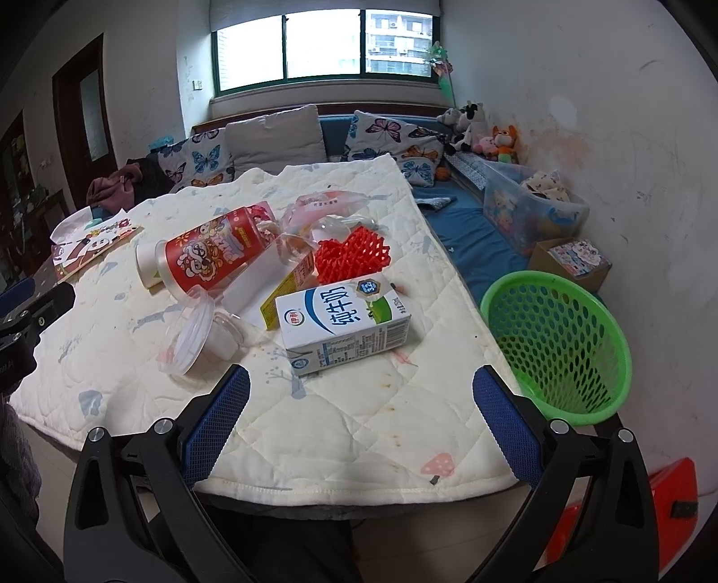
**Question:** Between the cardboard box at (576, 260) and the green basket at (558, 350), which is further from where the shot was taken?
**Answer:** the cardboard box

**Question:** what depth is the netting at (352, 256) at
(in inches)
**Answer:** about 10.8 inches

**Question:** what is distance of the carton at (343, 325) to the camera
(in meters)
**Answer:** about 0.219 meters

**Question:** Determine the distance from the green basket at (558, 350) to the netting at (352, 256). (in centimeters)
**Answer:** about 43.7 centimeters

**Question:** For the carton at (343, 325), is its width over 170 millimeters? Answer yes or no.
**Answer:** no

